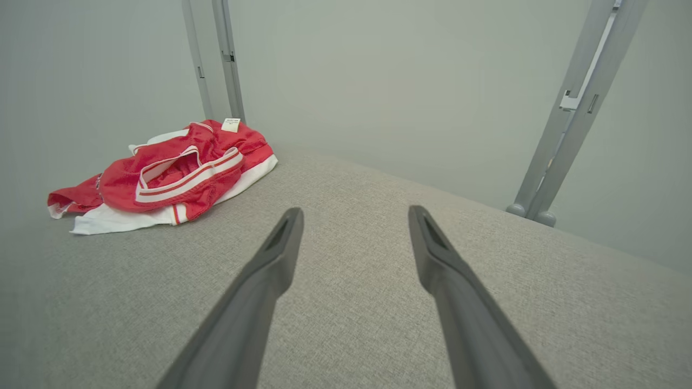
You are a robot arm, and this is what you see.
What is the true 3D distance from the spot at pixel (425, 86) to the spot at pixel (240, 97)? Answer in centimetres. Format: JSON

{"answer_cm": 70.9}

What is the true 3D distance from the spot at pixel (386, 214) to the spot at pixel (307, 303)? Answer in centimetres. Format: JSON

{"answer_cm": 15.8}

What is the true 3D distance from the spot at pixel (59, 204) to the spot at pixel (386, 108)? Answer in centimetres. Format: JSON

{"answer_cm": 67.2}

what is distance of the spot at pixel (307, 303) to the camera
Answer in centimetres. Format: JSON

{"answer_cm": 22.5}

